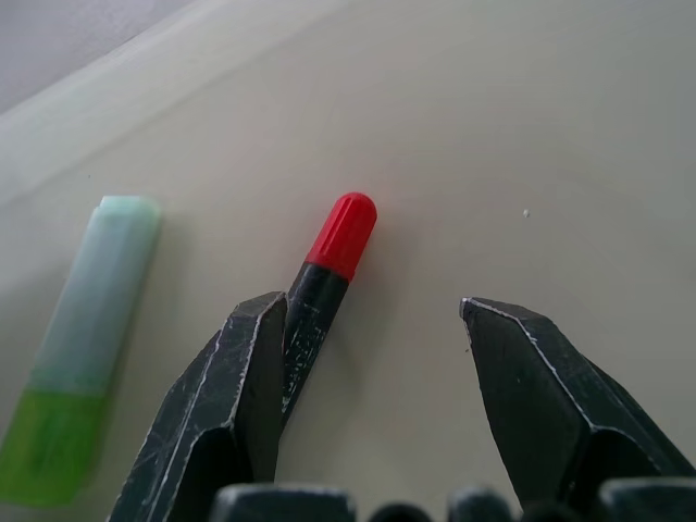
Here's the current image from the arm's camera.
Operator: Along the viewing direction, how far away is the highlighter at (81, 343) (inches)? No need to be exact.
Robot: 5 inches
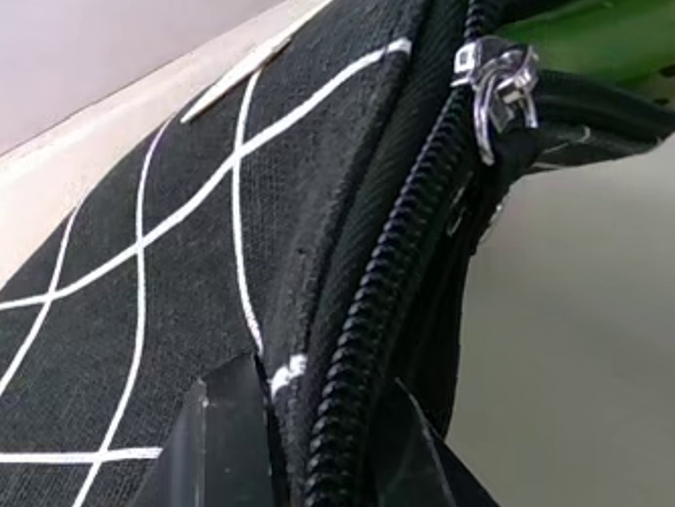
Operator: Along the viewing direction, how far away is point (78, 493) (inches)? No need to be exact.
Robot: 5 inches
